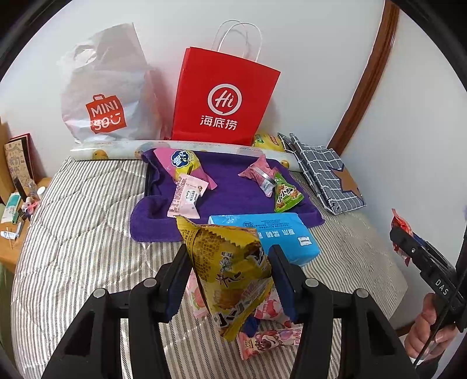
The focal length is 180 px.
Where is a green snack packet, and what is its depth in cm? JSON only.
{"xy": [284, 195], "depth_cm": 34.5}
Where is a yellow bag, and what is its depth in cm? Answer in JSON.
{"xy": [267, 141], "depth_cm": 54.4}
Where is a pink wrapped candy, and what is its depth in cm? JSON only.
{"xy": [259, 172], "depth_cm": 38.6}
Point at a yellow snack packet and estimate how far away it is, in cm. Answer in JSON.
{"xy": [230, 274], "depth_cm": 8.9}
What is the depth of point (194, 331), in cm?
16.7
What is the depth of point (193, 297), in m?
0.179
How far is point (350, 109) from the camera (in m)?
0.569
